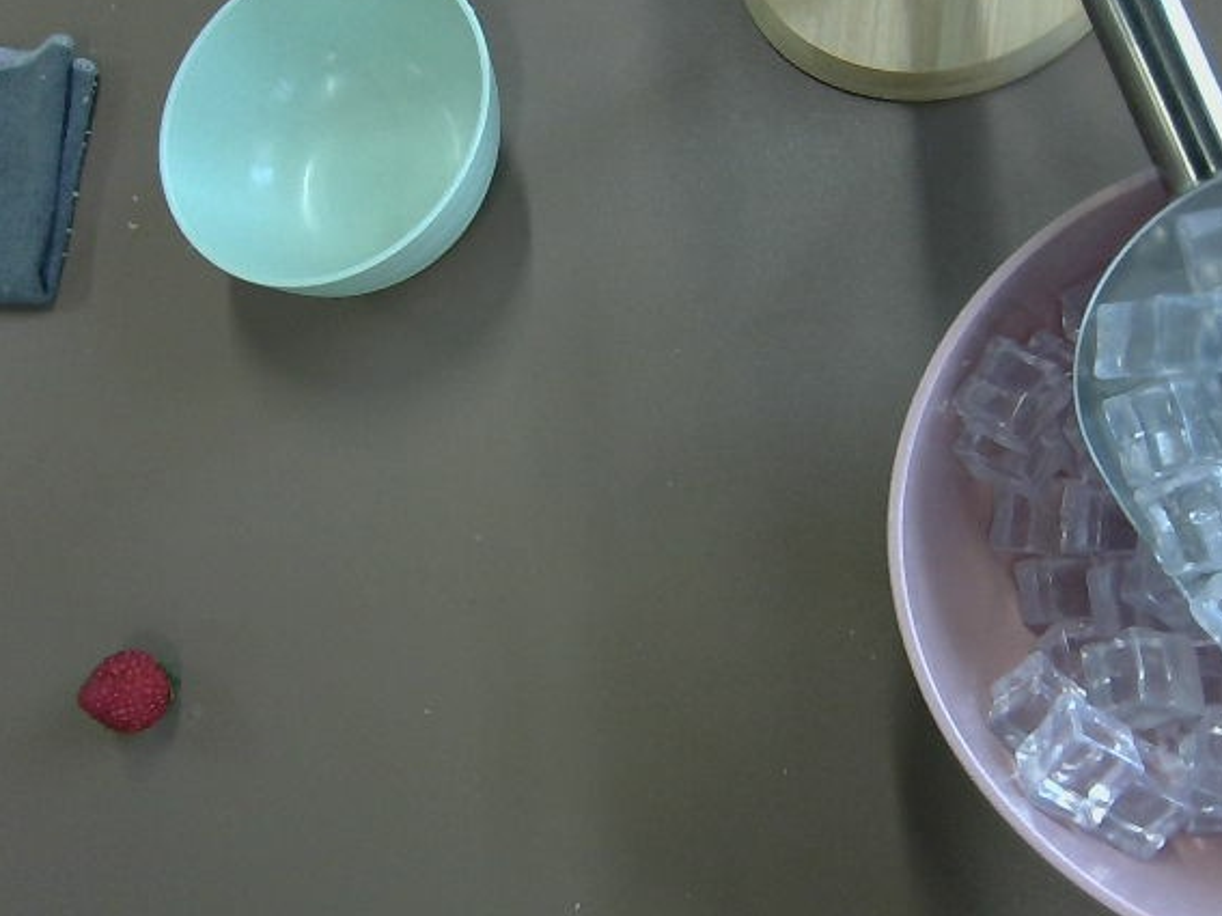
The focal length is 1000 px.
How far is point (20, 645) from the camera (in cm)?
42.5
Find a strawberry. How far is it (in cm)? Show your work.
Position in the image: (128, 690)
Edge pixels: (99, 663), (157, 721)
Apparent span = √((157 - 99)² + (721 - 663)²) = 82 px
Physical span ≈ 3.1 cm
Distance = focal length × physical span / apparent span = 1000 × 3.1 / 82 = 37.8 cm
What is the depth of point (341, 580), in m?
0.393
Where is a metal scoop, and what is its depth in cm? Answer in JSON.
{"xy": [1134, 7], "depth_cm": 22.8}
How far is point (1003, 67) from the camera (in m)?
0.354
